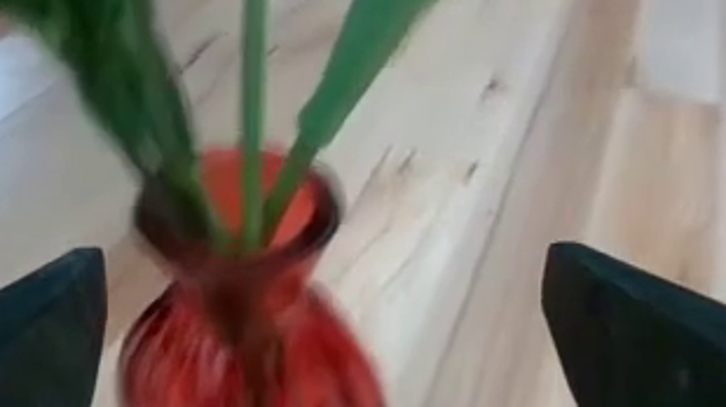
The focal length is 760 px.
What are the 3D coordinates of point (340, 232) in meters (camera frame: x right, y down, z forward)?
(-0.010, 0.011, 0.296)

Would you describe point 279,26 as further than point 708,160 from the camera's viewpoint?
Yes

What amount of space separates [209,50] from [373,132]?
0.12m

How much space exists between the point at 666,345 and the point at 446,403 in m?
0.16

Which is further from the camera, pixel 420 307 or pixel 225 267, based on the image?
pixel 420 307

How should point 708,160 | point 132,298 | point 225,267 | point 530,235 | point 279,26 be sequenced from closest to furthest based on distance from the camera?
1. point 225,267
2. point 132,298
3. point 530,235
4. point 708,160
5. point 279,26

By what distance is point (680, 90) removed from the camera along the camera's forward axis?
15.59 inches

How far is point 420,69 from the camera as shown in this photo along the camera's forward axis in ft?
1.32

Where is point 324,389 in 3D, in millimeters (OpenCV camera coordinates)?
(-8, 36, 150)

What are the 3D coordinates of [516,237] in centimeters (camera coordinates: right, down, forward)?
(5.7, 1.2, 30.0)

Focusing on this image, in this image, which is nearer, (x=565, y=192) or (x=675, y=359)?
(x=675, y=359)

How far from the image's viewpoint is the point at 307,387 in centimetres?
14.8

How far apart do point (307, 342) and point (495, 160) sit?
0.21 metres

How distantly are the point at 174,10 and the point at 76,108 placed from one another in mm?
119

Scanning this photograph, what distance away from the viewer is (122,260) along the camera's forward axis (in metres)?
0.28

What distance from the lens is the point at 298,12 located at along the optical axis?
452 mm

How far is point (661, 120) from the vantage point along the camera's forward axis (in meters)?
0.37

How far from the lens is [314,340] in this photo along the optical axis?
0.15 m

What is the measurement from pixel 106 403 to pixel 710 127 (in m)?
0.29

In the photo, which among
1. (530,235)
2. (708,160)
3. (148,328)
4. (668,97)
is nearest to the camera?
(148,328)

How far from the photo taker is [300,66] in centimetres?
39.8

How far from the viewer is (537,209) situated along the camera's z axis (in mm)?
315

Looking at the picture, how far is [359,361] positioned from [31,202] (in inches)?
7.77
